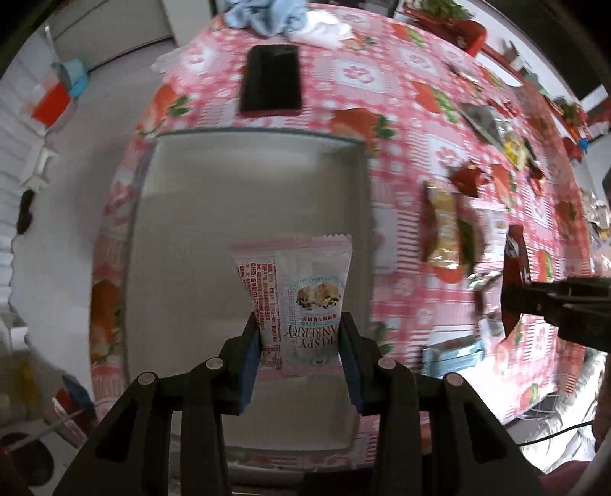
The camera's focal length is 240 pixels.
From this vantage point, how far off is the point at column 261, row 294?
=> 104 millimeters
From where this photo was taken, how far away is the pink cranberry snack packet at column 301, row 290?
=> 104 millimeters
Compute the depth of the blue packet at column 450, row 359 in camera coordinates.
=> 217 millimeters
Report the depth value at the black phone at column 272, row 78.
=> 242 millimeters
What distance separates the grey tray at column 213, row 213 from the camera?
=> 214 millimeters
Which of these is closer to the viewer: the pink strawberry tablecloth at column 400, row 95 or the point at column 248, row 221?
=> The point at column 248, row 221
